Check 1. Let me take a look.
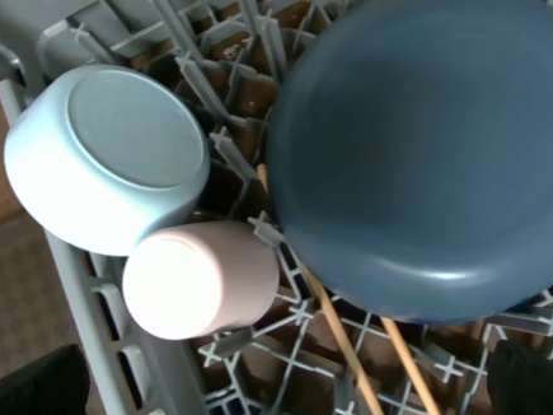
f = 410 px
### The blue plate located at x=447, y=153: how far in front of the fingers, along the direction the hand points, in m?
0.125

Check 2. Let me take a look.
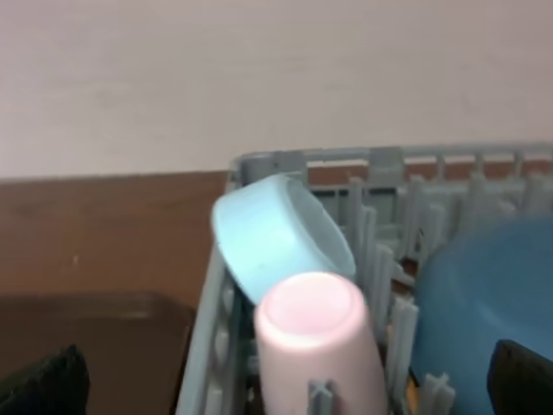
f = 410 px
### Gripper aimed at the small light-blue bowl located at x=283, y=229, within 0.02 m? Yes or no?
no

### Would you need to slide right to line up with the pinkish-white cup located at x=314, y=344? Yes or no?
yes

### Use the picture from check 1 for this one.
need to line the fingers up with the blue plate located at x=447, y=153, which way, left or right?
right

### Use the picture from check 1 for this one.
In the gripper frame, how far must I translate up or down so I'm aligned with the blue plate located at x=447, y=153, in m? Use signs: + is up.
+0.021

